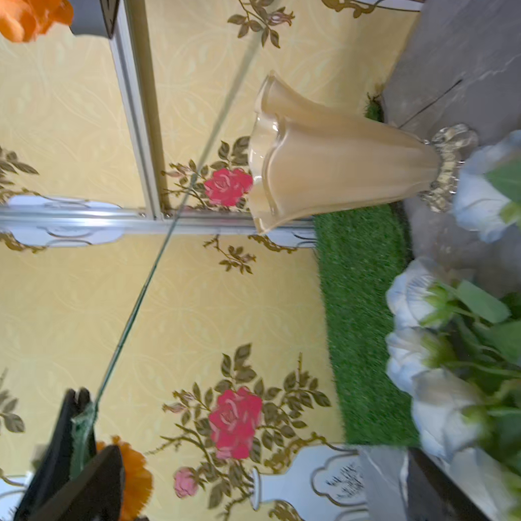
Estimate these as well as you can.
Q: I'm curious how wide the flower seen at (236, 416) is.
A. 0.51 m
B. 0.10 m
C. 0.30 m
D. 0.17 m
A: B.
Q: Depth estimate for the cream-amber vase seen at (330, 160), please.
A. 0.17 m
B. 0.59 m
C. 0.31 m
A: C.
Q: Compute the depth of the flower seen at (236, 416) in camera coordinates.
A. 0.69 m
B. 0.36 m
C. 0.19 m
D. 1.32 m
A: A.
